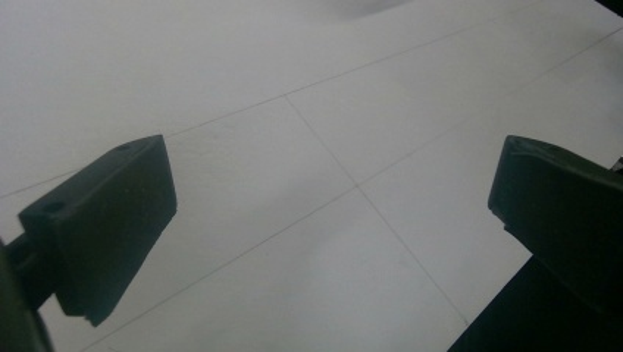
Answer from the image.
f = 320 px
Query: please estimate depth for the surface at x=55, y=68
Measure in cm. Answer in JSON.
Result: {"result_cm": 21.7}
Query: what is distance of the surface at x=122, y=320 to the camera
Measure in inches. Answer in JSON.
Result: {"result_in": 6.0}
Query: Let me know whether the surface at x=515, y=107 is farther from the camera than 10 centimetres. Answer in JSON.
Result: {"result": true}
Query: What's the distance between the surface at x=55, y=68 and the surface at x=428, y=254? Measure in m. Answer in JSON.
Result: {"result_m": 0.281}
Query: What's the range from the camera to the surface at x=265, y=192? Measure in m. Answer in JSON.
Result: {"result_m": 0.204}
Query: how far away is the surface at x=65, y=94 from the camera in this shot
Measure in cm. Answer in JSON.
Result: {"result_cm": 20.8}
